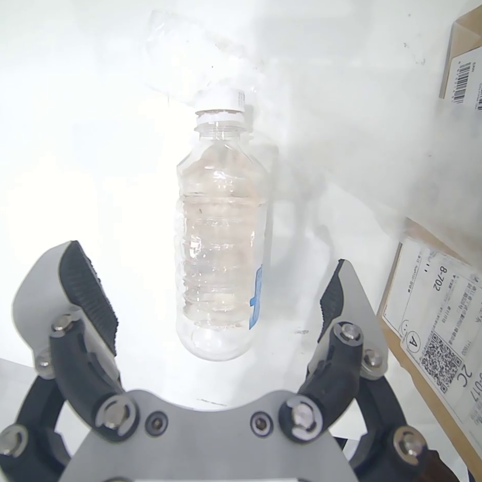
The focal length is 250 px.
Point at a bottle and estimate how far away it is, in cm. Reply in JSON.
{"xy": [222, 207], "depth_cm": 14.3}
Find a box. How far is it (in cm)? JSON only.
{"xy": [449, 320], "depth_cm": 13.8}
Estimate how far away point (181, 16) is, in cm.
15.7
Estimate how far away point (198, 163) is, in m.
0.141
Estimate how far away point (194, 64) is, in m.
0.167
